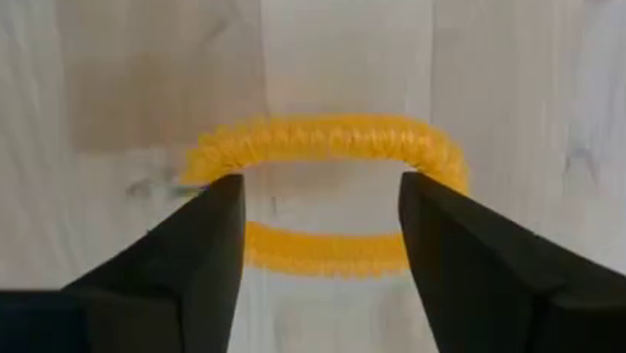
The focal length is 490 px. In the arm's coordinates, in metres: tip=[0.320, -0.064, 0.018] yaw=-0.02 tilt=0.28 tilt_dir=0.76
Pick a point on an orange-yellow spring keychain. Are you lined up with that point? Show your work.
Orange-yellow spring keychain: at (359, 135)
Where the gripper would land: (298, 167)
Offset right in the image ≈ 0.016 m
Offset up in the image ≈ 0.008 m
Image right, in the arm's axes = (cos(yaw), sin(yaw)) = (cos(-0.02), sin(-0.02)) = (1.000, -0.020)
Image up, in the arm's axes = (-sin(yaw), cos(yaw)) = (0.020, 1.000)
Move = offset right · image right + offset up · image up = 0.016 · (1.000, -0.020) + 0.008 · (0.020, 1.000) = (0.016, 0.008) m
Target = tip + move = (0.320, -0.064) + (0.016, 0.008) = (0.336, -0.056) m
Distance to move = √(0.016² + 0.008²) = 0.018 m
Lined up (within 0.02 m)? 0.018 < 0.02, so yes
